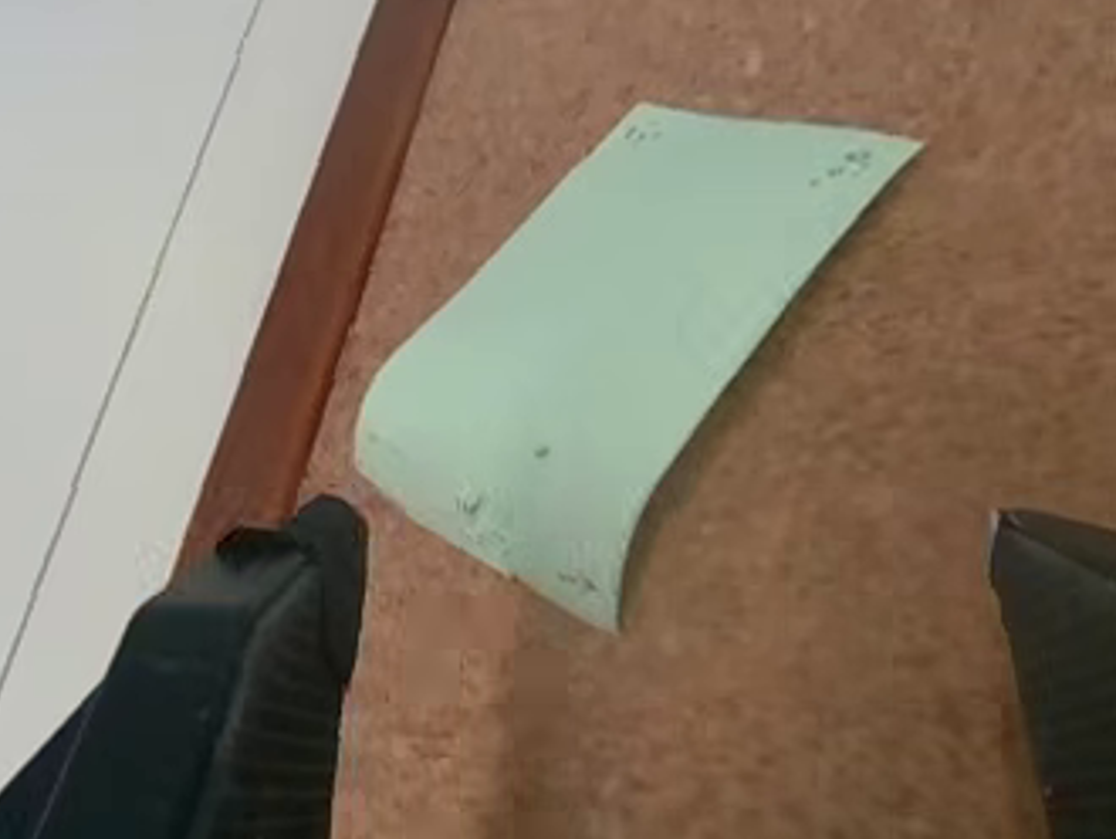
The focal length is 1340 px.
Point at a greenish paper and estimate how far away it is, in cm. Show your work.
Location: (525, 424)
Edges: (467, 549), (737, 119)
Apparent size = √((737 - 467)² + (549 - 119)²) = 508 px
Physical size ≈ 7.0 cm
Depth = focal length · physical size / apparent size = 1340 · 7.0 / 508 = 18.5 cm
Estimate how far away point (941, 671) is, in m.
0.131
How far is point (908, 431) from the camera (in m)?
0.146
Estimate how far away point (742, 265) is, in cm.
16.9
